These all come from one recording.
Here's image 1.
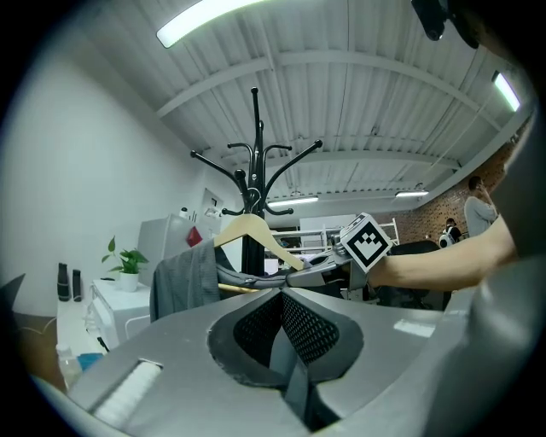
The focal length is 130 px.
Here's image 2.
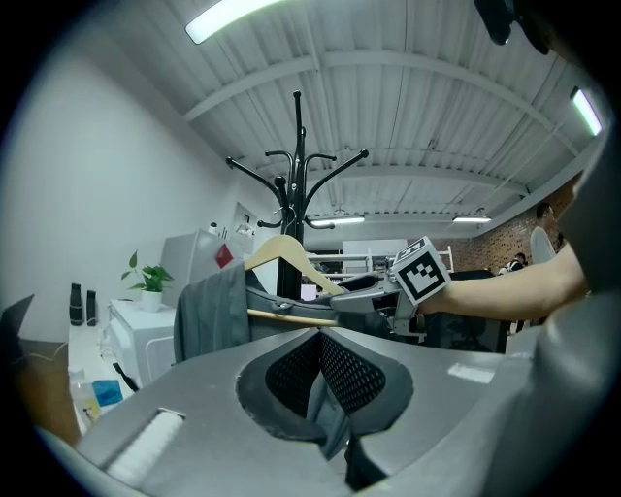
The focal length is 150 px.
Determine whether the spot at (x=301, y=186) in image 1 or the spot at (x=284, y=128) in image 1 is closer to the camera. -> spot at (x=284, y=128) in image 1
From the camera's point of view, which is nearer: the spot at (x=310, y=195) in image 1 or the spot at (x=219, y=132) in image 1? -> spot at (x=219, y=132) in image 1
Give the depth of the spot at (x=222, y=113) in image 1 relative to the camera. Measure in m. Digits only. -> 1.27
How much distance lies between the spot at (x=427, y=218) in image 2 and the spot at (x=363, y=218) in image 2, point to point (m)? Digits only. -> 1.82
